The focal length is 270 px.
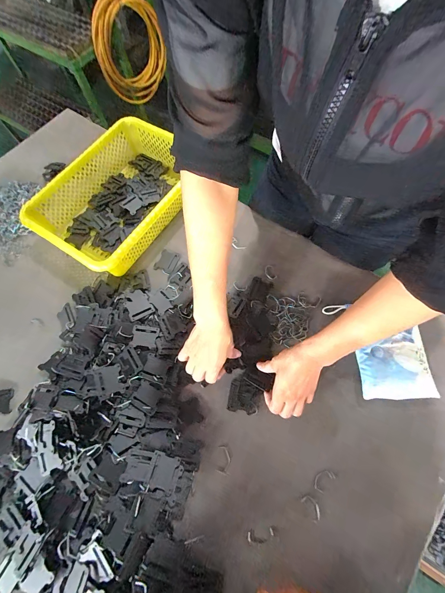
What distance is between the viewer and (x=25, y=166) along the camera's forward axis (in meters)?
0.737

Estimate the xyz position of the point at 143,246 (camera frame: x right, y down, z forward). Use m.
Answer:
(-0.172, -0.110, 0.584)

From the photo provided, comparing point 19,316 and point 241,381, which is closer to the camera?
point 241,381

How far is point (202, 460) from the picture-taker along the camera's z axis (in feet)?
1.416

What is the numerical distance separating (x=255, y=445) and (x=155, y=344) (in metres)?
0.249

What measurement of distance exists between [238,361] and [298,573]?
0.991 feet

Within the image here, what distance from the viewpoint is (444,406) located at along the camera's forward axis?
448mm

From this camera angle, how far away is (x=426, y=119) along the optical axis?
0.608 feet

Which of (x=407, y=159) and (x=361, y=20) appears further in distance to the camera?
(x=407, y=159)

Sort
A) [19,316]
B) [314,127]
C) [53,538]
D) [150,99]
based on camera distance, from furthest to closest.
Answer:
[150,99] → [19,316] → [53,538] → [314,127]

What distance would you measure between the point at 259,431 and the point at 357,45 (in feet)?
1.574

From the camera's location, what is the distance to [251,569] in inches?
15.11

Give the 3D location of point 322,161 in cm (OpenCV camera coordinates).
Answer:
(8.1, -11.0, 21.8)

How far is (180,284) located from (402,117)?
0.438 metres

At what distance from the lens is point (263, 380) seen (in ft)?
1.520

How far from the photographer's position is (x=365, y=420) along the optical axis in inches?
17.58

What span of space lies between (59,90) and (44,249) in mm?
1855

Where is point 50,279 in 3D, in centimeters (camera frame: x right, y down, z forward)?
(-38.2, -3.8, 59.1)

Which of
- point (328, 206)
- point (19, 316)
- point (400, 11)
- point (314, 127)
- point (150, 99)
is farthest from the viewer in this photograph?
point (150, 99)

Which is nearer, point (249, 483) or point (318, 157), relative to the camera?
point (318, 157)

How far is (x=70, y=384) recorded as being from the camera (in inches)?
18.24

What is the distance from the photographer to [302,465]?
1.416ft

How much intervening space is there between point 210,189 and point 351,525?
0.515 m
